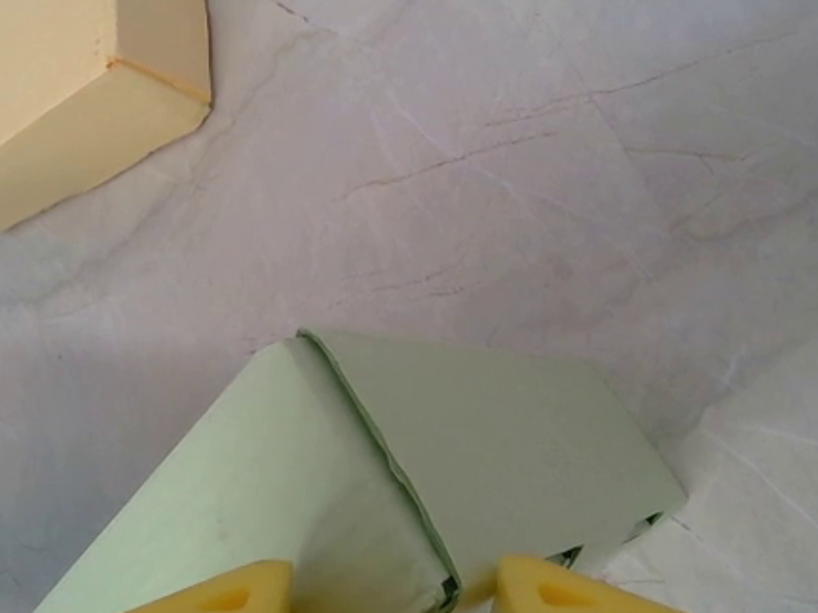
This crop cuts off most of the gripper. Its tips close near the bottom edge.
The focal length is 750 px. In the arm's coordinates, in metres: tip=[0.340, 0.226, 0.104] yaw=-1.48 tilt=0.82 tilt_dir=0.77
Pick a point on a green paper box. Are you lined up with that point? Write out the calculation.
Green paper box: at (505, 429)
Spot straight below the gripper: (394, 598)
Offset right in the picture ≈ 0.003 m
Offset up in the picture ≈ 0.021 m
Picture right, in the arm's axes = (cos(yaw), sin(yaw)) = (cos(-1.48), sin(-1.48)) = (0.091, -0.996)
Picture up, in the arm's axes = (-sin(yaw), cos(yaw)) = (0.996, 0.091)
Move = offset right × picture right + offset up × picture up = 0.003 × (0.091, -0.996) + 0.021 × (0.996, 0.091) = (0.021, -0.001) m
New position = tip + move = (0.340, 0.226) + (0.021, -0.001) = (0.361, 0.225) m
Distance to move = √(0.021² + (-0.001)²) = 0.021 m
Lined up (within 0.02 m)? 0.021 ≥ 0.02, so no
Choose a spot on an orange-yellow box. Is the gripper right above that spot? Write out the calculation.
Orange-yellow box: at (50, 40)
Spot straight below the gripper: (394, 598)
Offset right in the picture ≈ -0.177 m
Offset up in the picture ≈ 0.156 m
Picture right, in the arm's axes = (cos(yaw), sin(yaw)) = (cos(-1.48), sin(-1.48)) = (0.091, -0.996)
Picture up, in the arm's axes = (-sin(yaw), cos(yaw)) = (0.996, 0.091)
Move = offset right × picture right + offset up × picture up = -0.177 × (0.091, -0.996) + 0.156 × (0.996, 0.091) = (0.139, 0.190) m
New position = tip + move = (0.340, 0.226) + (0.139, 0.190) = (0.479, 0.416) m
Distance to move = √(0.139² + 0.190²) = 0.235 m
Lined up (within 0.02 m)? 0.235 ≥ 0.02, so no
